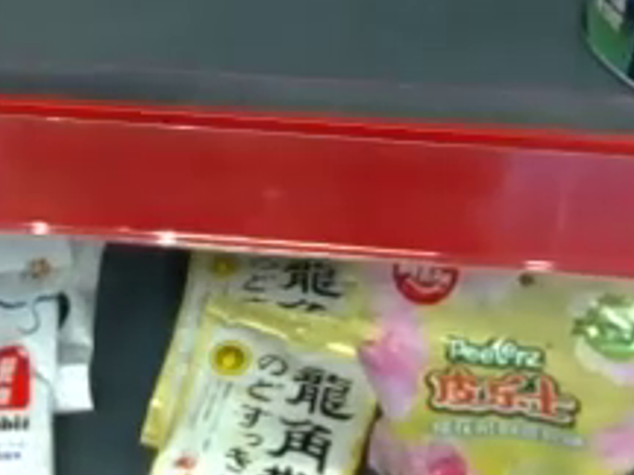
Estimate how far pixel (424,367) lies from pixel (606,189) in the physical scene. Use m. Answer: 0.285
What depth would a depth sensor at the camera report for pixel (286,51)? Use m. Answer: 0.269
Any idea how far pixel (4,4) is from pixel (286,51)? Use m. Answer: 0.089
Could you estimate how far pixel (606,189) is from the camera? Use m. Answer: 0.256
What's the camera's distance to pixel (394,45)? Use m. Answer: 0.270
